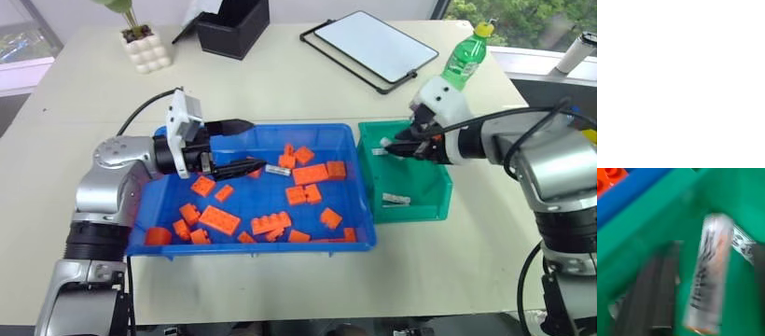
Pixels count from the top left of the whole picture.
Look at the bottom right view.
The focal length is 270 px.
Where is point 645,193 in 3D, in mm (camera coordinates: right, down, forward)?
(-16, -26, 116)

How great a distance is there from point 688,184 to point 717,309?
0.059 metres

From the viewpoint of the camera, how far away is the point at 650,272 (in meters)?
0.074

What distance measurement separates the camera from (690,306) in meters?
0.123

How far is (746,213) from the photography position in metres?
0.160

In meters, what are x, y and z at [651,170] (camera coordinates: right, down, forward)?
(-0.015, -0.043, 0.135)

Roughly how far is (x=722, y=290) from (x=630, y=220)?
0.053 meters

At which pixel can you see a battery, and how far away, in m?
[706,273], 0.123 m

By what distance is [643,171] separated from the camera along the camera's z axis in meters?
0.134

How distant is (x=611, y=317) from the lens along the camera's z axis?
16.9 cm

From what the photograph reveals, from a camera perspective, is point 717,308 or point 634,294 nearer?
point 634,294

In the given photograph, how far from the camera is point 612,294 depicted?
0.162m

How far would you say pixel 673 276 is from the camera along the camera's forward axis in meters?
0.074

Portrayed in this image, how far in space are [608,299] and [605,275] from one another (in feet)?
0.147

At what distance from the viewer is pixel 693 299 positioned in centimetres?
12.4
